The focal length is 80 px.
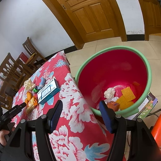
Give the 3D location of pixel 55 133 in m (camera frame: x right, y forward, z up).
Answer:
(-0.063, 0.150, -0.134)

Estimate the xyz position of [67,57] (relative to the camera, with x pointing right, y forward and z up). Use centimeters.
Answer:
(-26.9, 151.7, 47.4)

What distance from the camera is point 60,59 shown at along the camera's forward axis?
34.7 centimetres

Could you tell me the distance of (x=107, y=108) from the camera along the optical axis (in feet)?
0.296

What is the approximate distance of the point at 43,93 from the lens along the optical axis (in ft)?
0.755

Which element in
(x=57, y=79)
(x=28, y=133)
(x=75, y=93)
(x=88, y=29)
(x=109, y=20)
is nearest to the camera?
(x=28, y=133)

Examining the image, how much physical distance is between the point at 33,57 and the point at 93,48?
1385 millimetres

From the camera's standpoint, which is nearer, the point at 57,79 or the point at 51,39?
the point at 57,79

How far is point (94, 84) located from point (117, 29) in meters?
1.317

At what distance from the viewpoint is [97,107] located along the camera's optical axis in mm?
347

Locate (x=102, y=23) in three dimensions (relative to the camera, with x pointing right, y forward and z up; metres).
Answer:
(0.386, 1.050, 1.019)

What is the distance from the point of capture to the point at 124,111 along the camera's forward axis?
0.140m

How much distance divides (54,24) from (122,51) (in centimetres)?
138.2

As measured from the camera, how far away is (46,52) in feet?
5.680

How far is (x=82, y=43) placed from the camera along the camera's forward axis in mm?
1479

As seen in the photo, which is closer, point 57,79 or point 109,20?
point 57,79

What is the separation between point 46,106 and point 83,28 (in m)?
1.500

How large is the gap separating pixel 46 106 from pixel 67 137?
0.126 m

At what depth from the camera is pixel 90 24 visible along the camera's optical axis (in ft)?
3.699

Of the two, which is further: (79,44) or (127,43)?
(79,44)

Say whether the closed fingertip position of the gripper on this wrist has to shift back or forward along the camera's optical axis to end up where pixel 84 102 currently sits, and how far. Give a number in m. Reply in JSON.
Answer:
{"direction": "forward", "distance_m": 0.044}

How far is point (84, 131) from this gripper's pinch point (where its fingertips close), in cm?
6.5

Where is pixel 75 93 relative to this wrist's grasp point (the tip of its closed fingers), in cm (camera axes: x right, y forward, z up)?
(-1.7, 6.7, 0.6)

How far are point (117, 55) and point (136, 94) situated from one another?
22.2 cm

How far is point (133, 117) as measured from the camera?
0.926 feet

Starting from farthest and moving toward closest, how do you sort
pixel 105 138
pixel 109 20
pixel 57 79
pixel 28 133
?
pixel 109 20 → pixel 57 79 → pixel 105 138 → pixel 28 133

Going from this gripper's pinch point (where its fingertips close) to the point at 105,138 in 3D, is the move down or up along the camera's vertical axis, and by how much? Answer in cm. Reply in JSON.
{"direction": "down", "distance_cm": 6.8}
